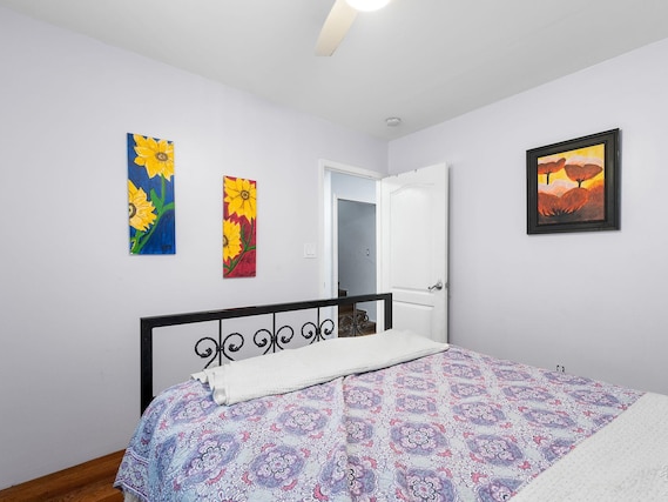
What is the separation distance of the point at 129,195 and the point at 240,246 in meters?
0.77

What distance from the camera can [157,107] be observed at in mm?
2215

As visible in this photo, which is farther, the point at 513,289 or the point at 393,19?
the point at 513,289

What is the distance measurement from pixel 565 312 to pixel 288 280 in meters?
2.10

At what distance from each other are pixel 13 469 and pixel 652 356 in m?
3.58

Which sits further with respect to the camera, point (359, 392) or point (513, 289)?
point (513, 289)

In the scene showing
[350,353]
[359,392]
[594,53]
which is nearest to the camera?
[359,392]

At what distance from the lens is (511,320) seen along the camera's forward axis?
252 cm

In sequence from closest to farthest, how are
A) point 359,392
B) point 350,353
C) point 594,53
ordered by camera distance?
point 359,392
point 350,353
point 594,53

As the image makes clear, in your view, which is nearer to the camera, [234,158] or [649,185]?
[649,185]

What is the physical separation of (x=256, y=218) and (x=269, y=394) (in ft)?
5.44

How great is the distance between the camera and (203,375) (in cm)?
135

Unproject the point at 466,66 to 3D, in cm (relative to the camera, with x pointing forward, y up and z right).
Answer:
(213, 122, 88)

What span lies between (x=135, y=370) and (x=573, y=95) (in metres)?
3.42

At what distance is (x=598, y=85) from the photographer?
6.76 feet

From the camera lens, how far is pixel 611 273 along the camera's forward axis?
2.01m

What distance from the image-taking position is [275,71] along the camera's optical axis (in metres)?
2.26

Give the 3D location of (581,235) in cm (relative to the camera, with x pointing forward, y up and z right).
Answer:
(215, 10, 168)

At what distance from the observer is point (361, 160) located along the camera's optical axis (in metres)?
3.32

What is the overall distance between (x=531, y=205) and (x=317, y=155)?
5.94 feet

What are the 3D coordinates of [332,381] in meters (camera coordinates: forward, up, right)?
(1.35, -0.53, 0.00)

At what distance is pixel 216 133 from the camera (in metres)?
2.45

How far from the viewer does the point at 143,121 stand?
2161mm
